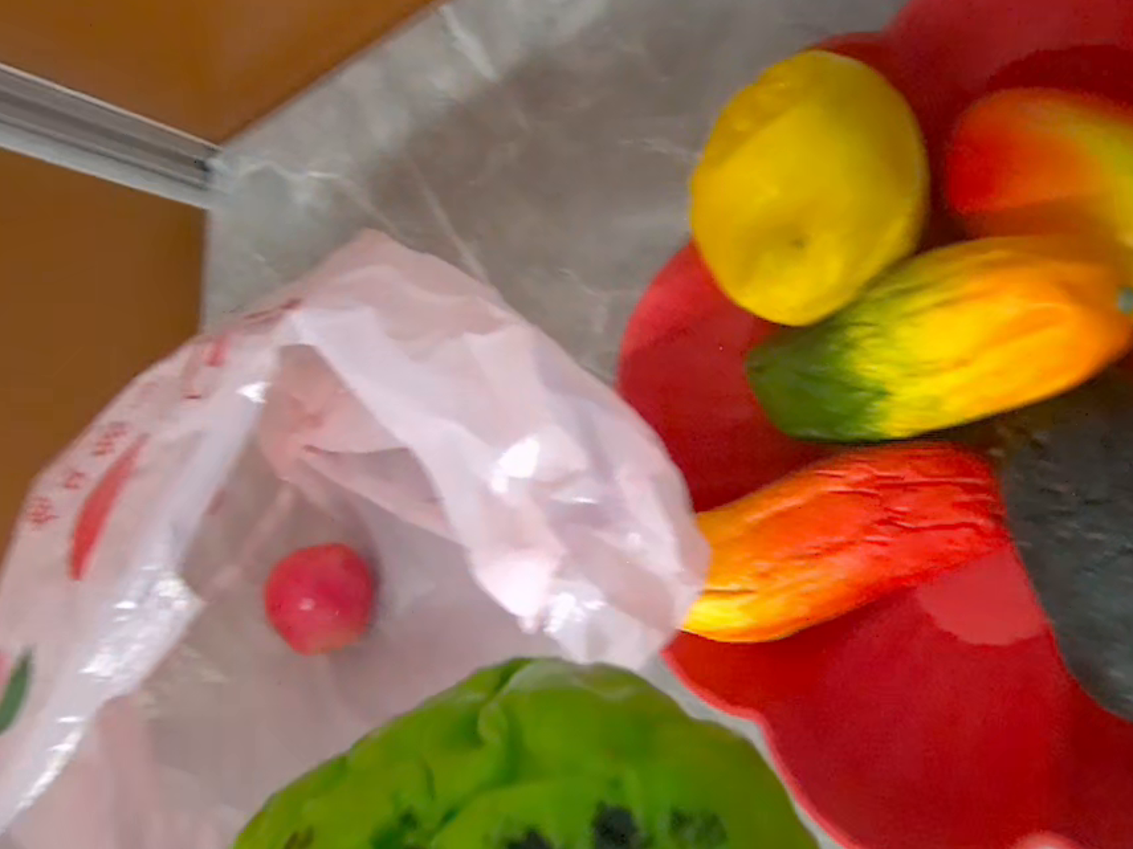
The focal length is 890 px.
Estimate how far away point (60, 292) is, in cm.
71.8
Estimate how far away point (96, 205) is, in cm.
74.2
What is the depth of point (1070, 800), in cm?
23.9
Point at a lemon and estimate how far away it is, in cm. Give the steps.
Position in the image: (814, 154)
Edge pixels: (735, 97), (876, 274)
Apparent size = √((876 − 735)² + (274 − 97)²) = 226 px
Real size ≈ 7.0 cm
Distance = focal length × real size ÷ apparent size = 890 × 7.0 ÷ 226 = 27.6 cm
